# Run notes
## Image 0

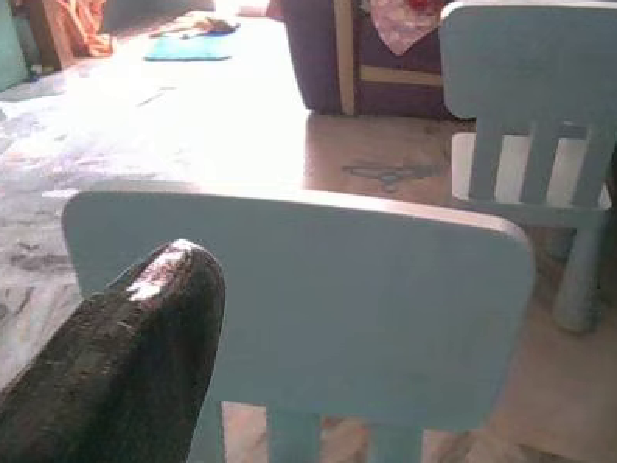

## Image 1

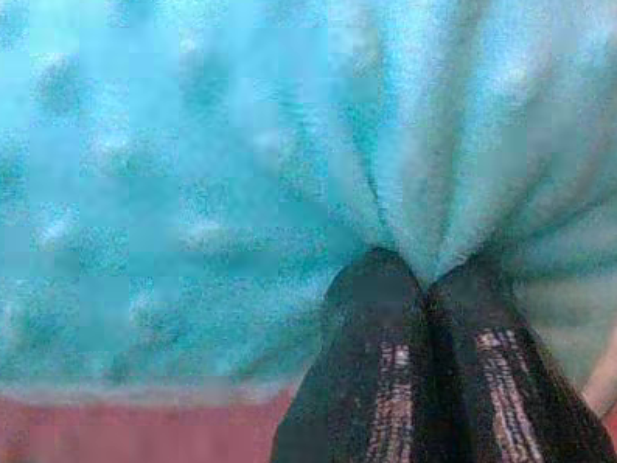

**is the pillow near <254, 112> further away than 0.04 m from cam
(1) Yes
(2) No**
(1) Yes

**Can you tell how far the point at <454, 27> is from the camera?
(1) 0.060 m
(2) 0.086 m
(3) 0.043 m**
(2) 0.086 m

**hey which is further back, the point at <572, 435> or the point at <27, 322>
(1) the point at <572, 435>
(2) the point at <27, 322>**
(2) the point at <27, 322>

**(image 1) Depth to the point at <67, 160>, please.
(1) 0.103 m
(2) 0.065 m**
(1) 0.103 m

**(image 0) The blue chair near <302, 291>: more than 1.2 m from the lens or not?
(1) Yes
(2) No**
(2) No

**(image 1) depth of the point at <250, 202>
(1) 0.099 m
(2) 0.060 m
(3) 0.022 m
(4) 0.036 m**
(1) 0.099 m

